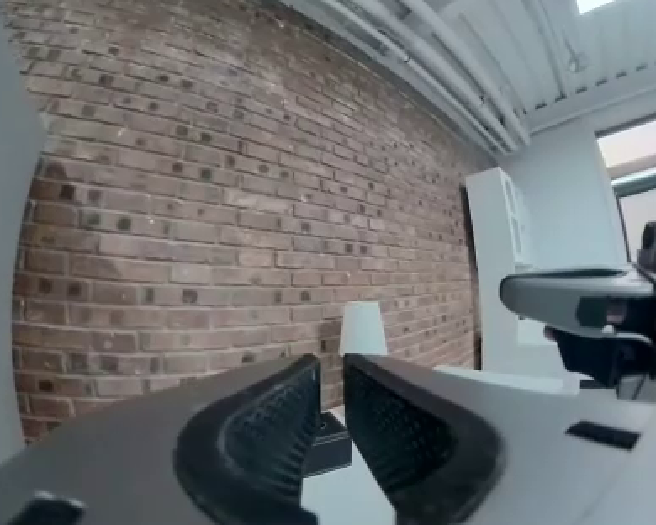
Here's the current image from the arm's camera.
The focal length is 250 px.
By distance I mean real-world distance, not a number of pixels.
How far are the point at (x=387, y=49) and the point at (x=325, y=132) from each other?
It comes to 0.923 metres.
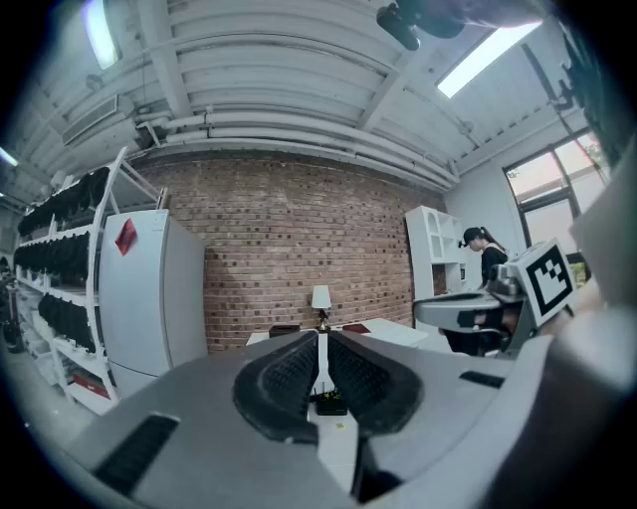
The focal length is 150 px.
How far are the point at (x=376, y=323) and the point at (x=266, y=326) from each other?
It comes to 0.965 metres.
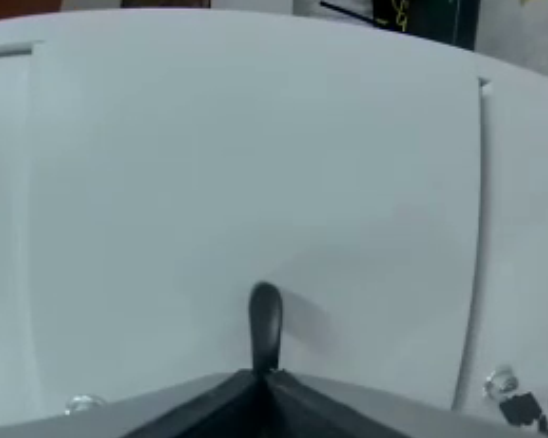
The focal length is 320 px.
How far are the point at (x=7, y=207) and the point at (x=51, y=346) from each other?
It comes to 0.067 metres.
